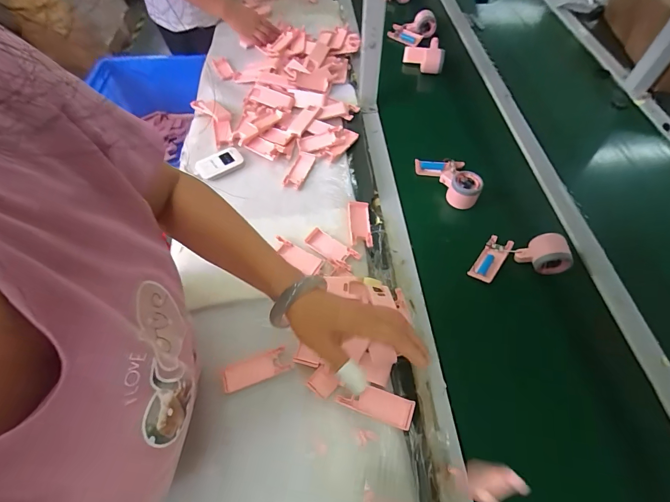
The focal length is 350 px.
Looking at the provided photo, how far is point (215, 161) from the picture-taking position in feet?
2.45

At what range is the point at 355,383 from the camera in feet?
1.05

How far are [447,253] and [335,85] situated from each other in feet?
1.67

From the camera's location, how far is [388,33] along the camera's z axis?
102.5 centimetres

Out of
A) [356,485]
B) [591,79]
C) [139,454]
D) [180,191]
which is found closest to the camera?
[139,454]

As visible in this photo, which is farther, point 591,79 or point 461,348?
point 591,79

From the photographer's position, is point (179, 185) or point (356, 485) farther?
point (356, 485)

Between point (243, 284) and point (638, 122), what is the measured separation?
0.99 m

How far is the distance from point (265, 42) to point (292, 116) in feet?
1.10

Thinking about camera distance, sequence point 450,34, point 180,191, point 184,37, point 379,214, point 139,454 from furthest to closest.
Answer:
point 184,37
point 450,34
point 379,214
point 180,191
point 139,454

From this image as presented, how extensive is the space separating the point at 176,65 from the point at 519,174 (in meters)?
1.05

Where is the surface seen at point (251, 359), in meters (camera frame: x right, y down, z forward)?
(-0.128, 0.165, 0.529)

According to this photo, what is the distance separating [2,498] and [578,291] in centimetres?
76.6

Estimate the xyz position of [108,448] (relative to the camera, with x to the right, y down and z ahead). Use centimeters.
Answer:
(-15.0, 13.1, 22.9)

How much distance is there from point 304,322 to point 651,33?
1.29 m

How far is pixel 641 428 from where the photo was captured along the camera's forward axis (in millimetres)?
581

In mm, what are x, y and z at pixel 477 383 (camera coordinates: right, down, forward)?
(299, 278, 727)

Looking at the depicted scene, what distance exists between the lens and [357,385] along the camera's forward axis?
320 millimetres

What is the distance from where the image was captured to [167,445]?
26.7 centimetres

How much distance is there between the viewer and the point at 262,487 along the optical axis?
1.469ft

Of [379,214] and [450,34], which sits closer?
[379,214]

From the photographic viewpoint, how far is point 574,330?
0.65 metres

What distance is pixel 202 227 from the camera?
1.285 feet
